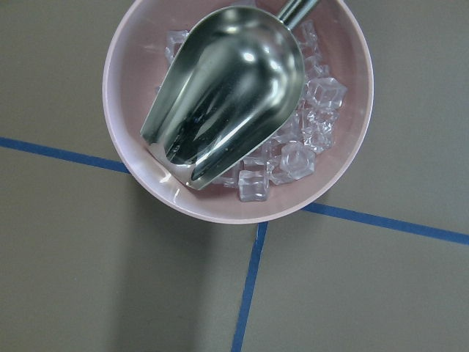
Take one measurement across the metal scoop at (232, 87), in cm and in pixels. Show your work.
Physical span: about 15.1 cm
Endpoints: (182, 182), (271, 15)
Span in pixels = sqrt((271 - 182)^2 + (182 - 15)^2) = 189 px
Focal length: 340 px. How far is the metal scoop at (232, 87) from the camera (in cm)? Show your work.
Distance from the camera = focal length * physical span / span in pixels = 340 * 15.1 / 189 = 27.2 cm
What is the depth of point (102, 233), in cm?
35.6
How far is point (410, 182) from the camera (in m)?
0.342
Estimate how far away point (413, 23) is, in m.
0.340
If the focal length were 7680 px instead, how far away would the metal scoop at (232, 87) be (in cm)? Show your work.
Distance from the camera = focal length * physical span / span in pixels = 7680 * 15.1 / 189 = 613.6 cm
